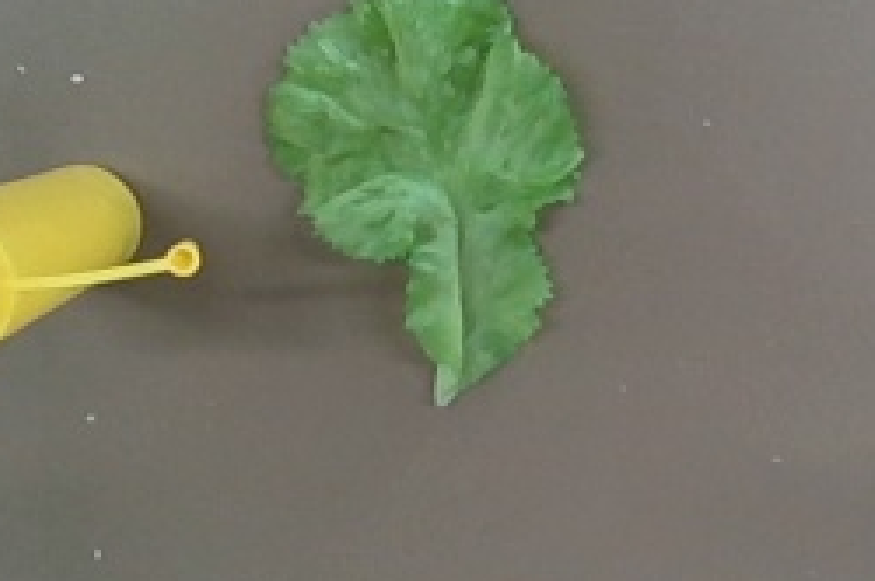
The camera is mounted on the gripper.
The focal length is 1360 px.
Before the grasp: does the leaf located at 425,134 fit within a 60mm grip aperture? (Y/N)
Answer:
N
